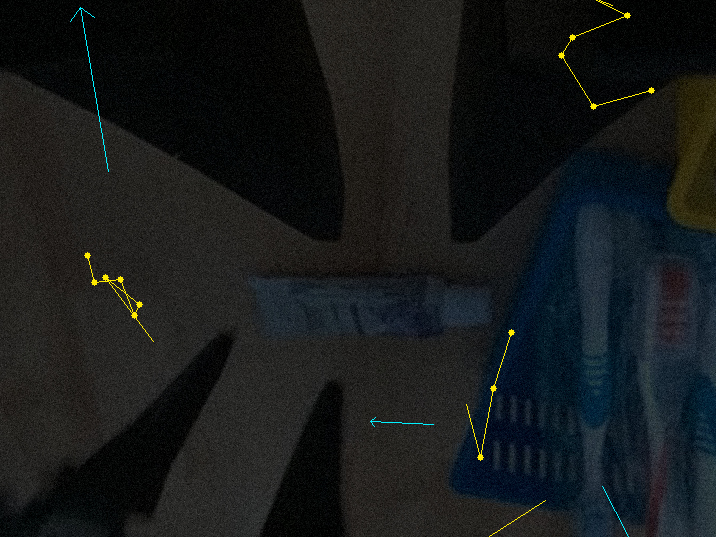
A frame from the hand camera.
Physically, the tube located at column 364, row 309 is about 4.0 in in length.
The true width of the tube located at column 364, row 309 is 1.0 in.
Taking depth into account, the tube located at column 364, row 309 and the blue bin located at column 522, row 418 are 3.7 in apart.
